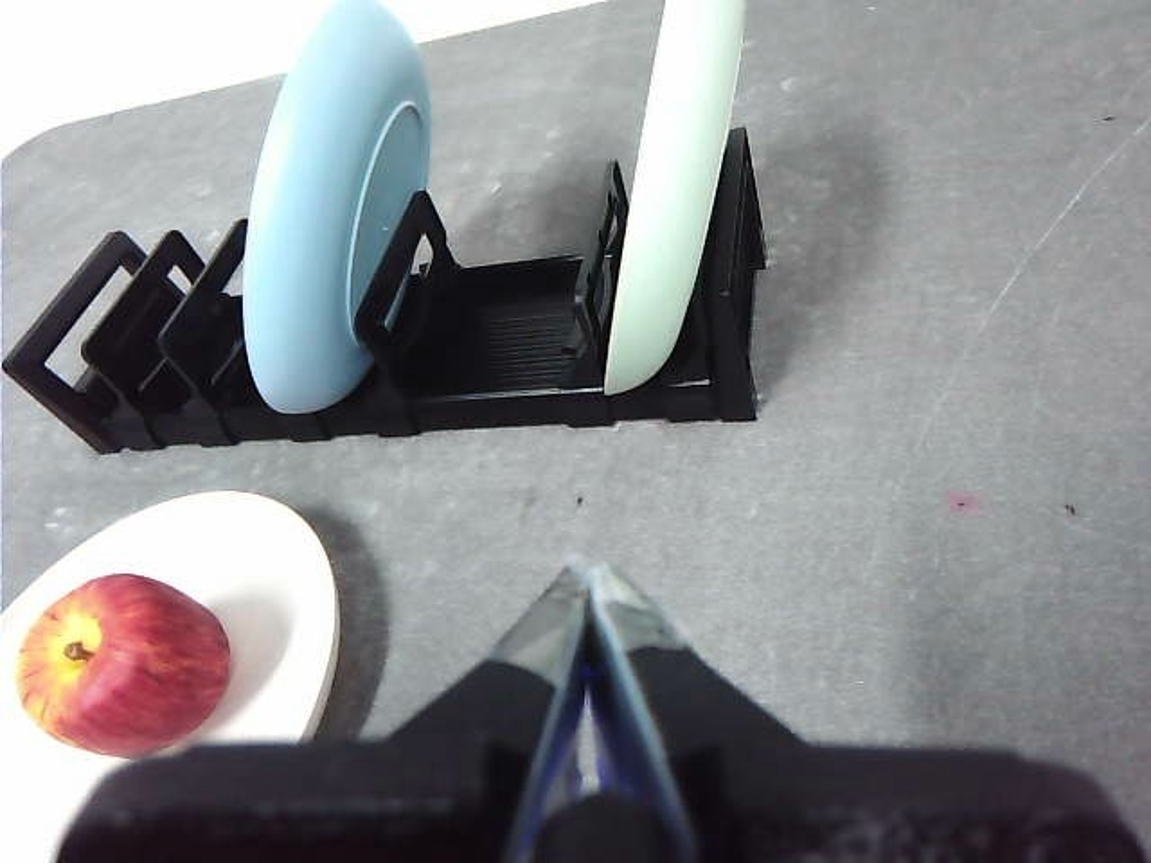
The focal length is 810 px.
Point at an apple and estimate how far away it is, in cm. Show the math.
Position in the image: (121, 660)
Edge pixels: (39, 618), (207, 719)
Span in pixels = √((207 - 39)² + (719 - 618)²) = 196 px
Real span ≈ 7.8 cm
Depth = focal length × real span / span in pixels = 810 × 7.8 / 196 = 32.2 cm
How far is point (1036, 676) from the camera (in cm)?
27.8
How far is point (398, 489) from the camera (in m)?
0.42
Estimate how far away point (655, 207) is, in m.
0.27
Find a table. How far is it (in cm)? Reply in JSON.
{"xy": [934, 450], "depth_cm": 34.4}
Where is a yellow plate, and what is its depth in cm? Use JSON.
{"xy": [270, 578], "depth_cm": 39.2}
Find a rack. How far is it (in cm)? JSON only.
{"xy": [412, 351], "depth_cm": 44.7}
